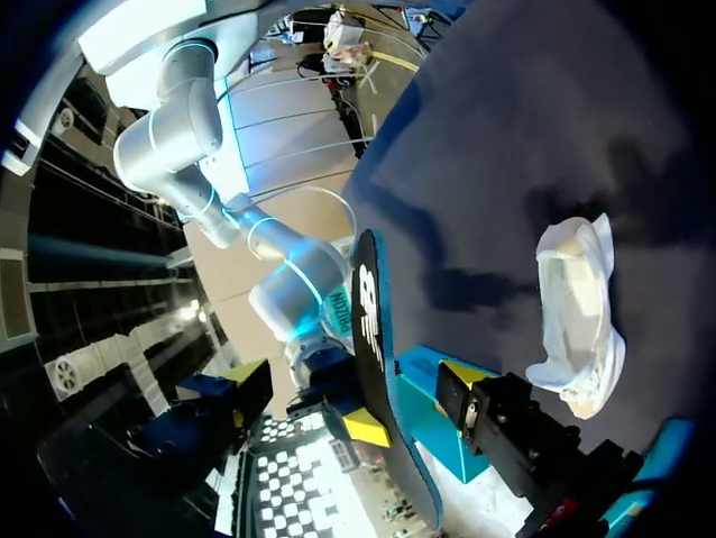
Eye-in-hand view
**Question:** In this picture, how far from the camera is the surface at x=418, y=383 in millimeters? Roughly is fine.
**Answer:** 521mm.

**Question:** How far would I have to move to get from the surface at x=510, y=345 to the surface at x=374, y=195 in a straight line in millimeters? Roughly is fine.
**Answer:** 571mm.

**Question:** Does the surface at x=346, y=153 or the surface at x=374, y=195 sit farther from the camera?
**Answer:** The surface at x=346, y=153.

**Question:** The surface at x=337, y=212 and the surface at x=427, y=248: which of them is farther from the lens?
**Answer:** The surface at x=337, y=212.

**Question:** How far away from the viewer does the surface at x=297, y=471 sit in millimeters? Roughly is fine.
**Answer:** 4976mm.

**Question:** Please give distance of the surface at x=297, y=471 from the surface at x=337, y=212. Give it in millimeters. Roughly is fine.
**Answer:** 7261mm.

